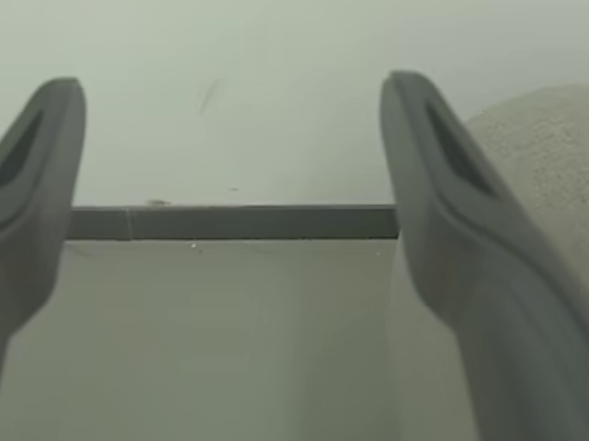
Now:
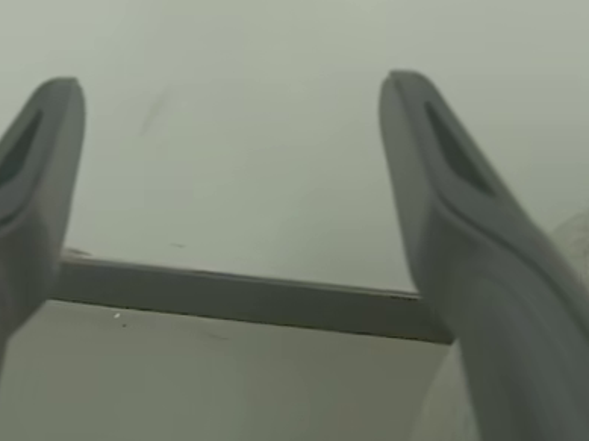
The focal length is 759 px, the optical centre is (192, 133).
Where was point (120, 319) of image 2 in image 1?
[197, 248]
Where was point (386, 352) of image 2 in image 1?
[395, 250]
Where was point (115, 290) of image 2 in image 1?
[191, 228]
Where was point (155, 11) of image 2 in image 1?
[203, 23]
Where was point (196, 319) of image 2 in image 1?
[252, 242]
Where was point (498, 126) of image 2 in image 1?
[452, 76]
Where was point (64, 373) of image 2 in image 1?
[163, 288]
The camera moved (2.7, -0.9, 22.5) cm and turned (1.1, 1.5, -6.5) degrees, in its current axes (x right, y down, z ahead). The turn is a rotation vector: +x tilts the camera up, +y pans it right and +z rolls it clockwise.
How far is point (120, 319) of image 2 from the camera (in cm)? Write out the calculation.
Same point in image 1: (197, 248)
Lens distortion: small
With the camera's turn undone = (197, 248) rotated by (-1.1, -1.5, 6.5) degrees = (163, 262)
Parallax in y = 262 - 319 = -57 px
Pixels from centre = 262 - 133 = 129 px
Depth = (focal length * move down - pixels from centre * move ahead) / parallax = (759 * (-0.9) - 129 * 22.5) / (-57) = (-683.1 - 2902.5) / (-57) = -3585.6 / (-57) = 62.9 cm
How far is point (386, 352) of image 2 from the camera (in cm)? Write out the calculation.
Same point in image 1: (395, 250)
Lens distortion: small
With the camera's turn undone = (395, 250) rotated by (-1.1, -1.5, 6.5) degrees = (359, 285)
Parallax in y = 285 - 352 = -67 px
Pixels from centre = 285 - 133 = 152 px
Depth = (focal length * move down - pixels from centre * move ahead) / parallax = (759 * (-0.9) - 152 * 22.5) / (-67) = (-683.1 - 3420) / (-67) = -4103.1 / (-67) = 61.2 cm
